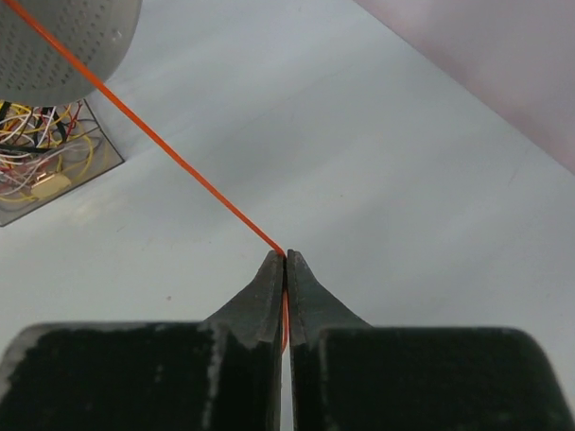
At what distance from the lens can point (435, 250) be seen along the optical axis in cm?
39.2

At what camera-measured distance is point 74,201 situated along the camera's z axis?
438mm

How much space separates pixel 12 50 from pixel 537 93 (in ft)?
1.634

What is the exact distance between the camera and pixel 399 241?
0.398m

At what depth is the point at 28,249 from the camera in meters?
0.413

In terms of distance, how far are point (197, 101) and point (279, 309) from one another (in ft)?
1.518

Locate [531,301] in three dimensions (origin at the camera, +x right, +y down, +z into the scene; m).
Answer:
(0.242, 0.086, 0.363)

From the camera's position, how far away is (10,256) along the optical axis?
41.0 centimetres

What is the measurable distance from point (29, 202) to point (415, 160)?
45.6 cm

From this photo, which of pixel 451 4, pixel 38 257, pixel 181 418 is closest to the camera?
pixel 181 418

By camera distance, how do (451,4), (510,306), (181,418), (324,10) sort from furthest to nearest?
1. (324,10)
2. (451,4)
3. (510,306)
4. (181,418)

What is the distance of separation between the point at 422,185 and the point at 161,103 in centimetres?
35.6

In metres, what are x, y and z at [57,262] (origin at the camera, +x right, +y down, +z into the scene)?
(-0.254, 0.052, 0.405)

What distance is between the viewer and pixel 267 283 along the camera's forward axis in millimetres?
106

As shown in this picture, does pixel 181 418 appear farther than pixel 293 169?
No

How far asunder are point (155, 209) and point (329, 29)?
371 mm

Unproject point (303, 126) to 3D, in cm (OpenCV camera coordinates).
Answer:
(2.0, -11.4, 47.4)

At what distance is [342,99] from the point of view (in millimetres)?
492

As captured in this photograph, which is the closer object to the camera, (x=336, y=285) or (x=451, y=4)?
(x=336, y=285)

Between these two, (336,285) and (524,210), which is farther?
(524,210)

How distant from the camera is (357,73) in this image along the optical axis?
0.513m

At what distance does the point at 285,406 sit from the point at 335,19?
58.5cm

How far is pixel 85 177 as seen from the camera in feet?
1.447
